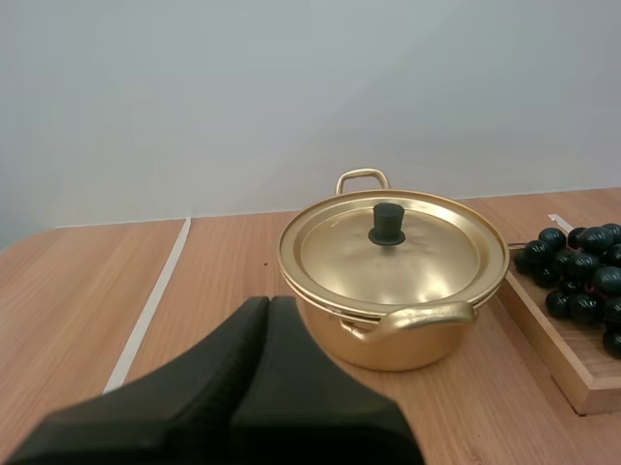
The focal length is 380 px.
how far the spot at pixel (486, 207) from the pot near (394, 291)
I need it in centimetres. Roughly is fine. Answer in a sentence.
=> The straight-line distance between the spot at pixel (486, 207) and the pot near (394, 291) is 30 centimeters.
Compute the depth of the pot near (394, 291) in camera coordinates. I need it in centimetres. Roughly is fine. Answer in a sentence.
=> In camera coordinates, the pot near (394, 291) has a depth of 25 centimeters.
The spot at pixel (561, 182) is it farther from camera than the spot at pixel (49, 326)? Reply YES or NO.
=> YES.
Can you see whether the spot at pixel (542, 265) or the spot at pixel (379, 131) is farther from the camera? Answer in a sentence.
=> Of the spot at pixel (542, 265) and the spot at pixel (379, 131), the camera is farther from the spot at pixel (379, 131).
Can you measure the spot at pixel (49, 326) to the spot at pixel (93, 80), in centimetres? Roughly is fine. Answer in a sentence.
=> The real-world distance between the spot at pixel (49, 326) and the spot at pixel (93, 80) is approximately 26 centimeters.
